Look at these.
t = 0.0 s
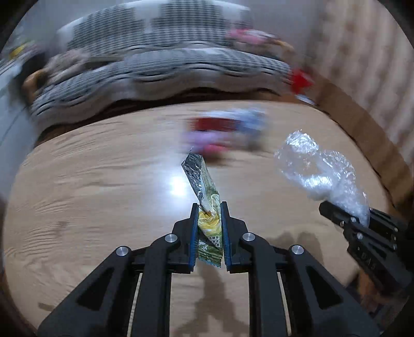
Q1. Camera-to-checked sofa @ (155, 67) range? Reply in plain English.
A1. It's 23.5 inches away.

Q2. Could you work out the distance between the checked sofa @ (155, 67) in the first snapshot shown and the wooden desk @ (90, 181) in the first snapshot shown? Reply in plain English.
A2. Around 23.9 inches, point to point.

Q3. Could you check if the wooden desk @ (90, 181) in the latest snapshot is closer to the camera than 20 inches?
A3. yes

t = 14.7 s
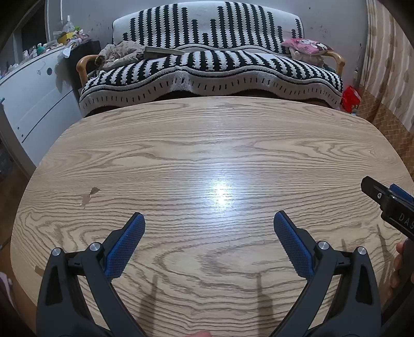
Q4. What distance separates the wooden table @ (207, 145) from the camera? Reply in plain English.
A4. Close to 10.4 inches.

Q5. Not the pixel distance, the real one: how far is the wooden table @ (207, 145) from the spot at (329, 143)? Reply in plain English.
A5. Roughly 10.4 inches in a straight line.

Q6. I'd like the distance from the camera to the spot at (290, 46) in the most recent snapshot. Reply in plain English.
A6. Close to 32.4 inches.

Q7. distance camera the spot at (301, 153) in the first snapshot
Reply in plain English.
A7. It's about 5.5 inches away.

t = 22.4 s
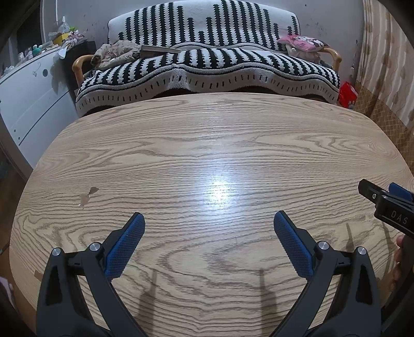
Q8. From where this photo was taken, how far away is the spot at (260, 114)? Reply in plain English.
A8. The depth is 12.2 inches.

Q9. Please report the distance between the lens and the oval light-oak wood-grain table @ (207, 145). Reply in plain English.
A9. Maybe 9.9 inches.

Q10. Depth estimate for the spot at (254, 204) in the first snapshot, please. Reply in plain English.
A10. The camera is 9.4 inches from the spot at (254, 204) in the first snapshot.

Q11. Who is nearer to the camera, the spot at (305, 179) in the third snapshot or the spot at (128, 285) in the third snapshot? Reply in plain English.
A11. The spot at (128, 285) in the third snapshot is nearer the lens.

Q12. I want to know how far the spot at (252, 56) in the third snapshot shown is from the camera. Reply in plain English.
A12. Roughly 25.7 inches.

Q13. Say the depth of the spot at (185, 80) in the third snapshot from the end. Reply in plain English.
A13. Somewhere near 26.6 inches.

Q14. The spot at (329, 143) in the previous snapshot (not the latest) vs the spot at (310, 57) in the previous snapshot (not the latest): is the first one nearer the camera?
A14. yes

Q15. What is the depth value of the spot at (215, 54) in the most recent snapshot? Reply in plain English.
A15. It's 25.7 inches away.

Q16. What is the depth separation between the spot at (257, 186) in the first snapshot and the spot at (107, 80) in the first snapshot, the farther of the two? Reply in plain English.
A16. By about 10.7 inches.

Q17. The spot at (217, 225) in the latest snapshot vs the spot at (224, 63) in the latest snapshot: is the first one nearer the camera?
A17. yes

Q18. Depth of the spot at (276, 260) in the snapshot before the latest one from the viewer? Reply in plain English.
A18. Looks like 5.6 inches.

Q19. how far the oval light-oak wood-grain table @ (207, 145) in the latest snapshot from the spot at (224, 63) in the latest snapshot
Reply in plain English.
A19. About 23.5 inches.

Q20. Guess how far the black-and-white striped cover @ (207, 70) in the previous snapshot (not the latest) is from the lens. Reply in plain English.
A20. I'd estimate 25.1 inches.

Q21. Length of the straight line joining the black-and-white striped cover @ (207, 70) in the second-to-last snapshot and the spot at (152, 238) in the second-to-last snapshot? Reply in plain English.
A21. Roughly 28.2 inches in a straight line.

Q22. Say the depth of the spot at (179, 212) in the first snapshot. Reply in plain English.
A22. The camera is 8.7 inches from the spot at (179, 212) in the first snapshot.

